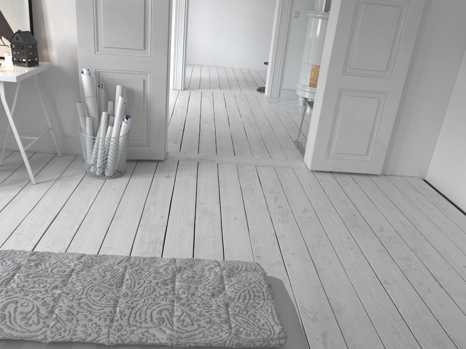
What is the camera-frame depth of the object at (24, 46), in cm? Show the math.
Edge pixels: (24, 30), (24, 66)
Actual size parallel to the image plane: about 25.6 cm
Size in the image = 66 - 30 = 36 px
Focal length: about 400 px
Depth = focal length * actual size / size in the image = 400 * 25.6 / 36 = 284.4 cm
